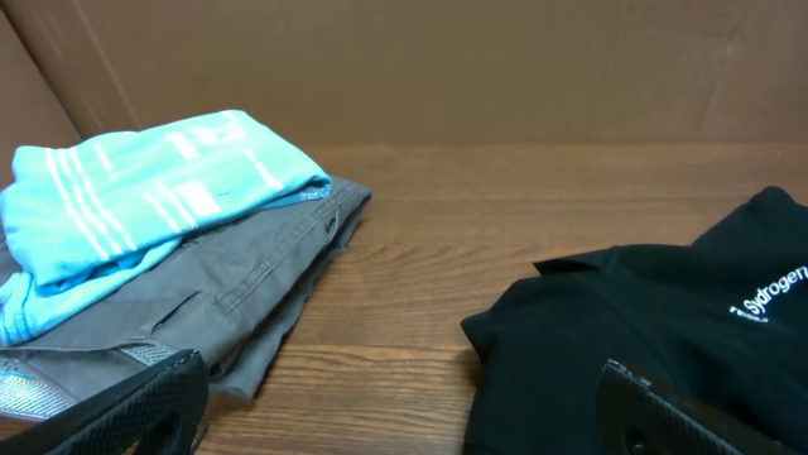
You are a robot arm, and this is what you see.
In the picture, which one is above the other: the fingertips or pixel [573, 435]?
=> The fingertips.
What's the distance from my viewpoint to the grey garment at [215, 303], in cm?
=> 24.2 cm.
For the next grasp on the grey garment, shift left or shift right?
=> Left.
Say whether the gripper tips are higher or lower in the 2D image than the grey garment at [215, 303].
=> Lower.
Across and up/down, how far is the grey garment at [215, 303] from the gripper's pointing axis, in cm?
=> 11.2 cm left and 7.4 cm down.
